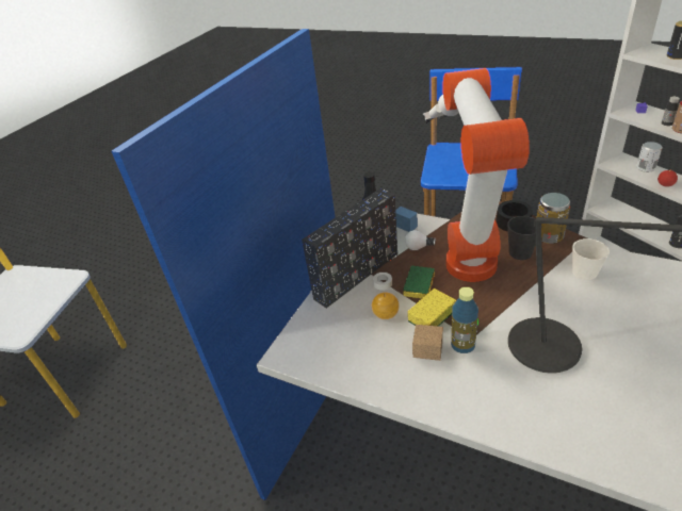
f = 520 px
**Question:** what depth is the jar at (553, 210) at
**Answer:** Somewhere near 1.41 metres.

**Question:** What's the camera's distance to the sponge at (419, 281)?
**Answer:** About 1.38 metres from the camera.

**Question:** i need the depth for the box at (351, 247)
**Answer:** Looks like 1.34 metres.

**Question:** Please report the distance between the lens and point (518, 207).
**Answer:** Looks like 1.58 metres.

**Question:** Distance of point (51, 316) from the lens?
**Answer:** 2.01 metres or so.

